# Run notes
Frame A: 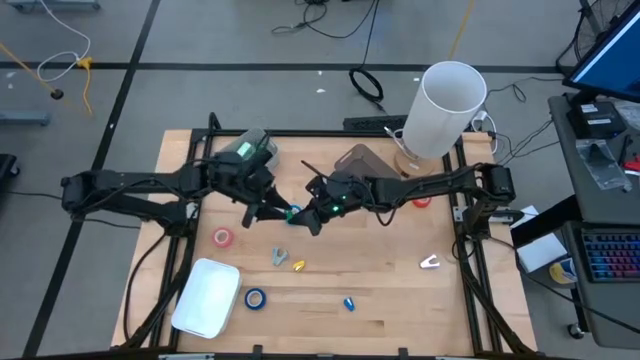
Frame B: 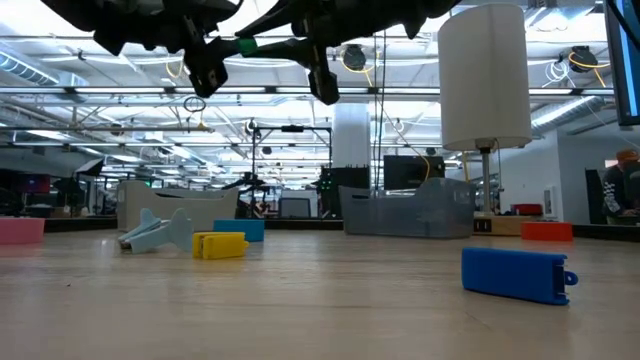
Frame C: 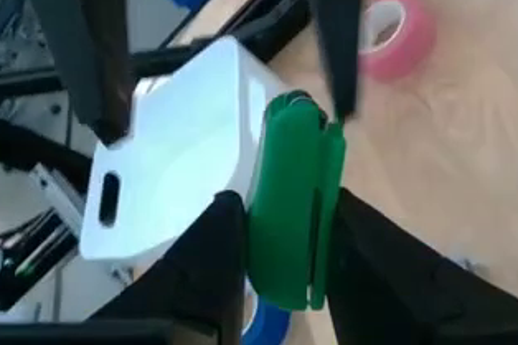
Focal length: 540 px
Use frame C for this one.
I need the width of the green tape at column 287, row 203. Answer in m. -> To fit around the green tape at column 287, row 203, the fingers should spread 0.015 m.
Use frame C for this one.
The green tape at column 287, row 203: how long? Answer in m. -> The actual length of the green tape at column 287, row 203 is close to 0.041 m.
